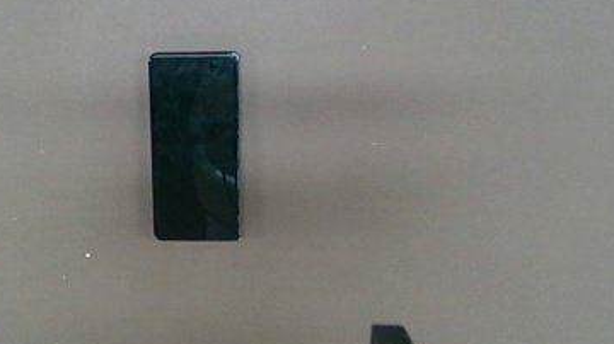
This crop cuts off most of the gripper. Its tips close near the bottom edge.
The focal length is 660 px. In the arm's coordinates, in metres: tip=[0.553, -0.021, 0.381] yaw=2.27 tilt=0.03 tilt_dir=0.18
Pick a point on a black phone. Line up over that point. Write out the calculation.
Black phone: at (193, 84)
Spot straight below the gripper: (214, 108)
Error right in the image ≈ -0.017 m
Error up in the image ≈ 0.021 m
Image right, in the arm's axes = (cos(yaw), sin(yaw)) = (cos(2.27), sin(2.27)) = (-0.644, 0.765)
Image up, in the arm's axes = (-sin(yaw), cos(yaw)) = (-0.765, -0.644)
Move = error right × image right + error up × image up = -0.017 × (-0.644, 0.765) + 0.021 × (-0.765, -0.644) = (-0.005, -0.027) m
Target = tip + move = (0.553, -0.021) + (-0.005, -0.027) = (0.548, -0.048) m
Distance to move = √((-0.005)² + (-0.027)²) = 0.027 m
Lined up already (within 0.02 m)? 0.027 ≥ 0.02, so no
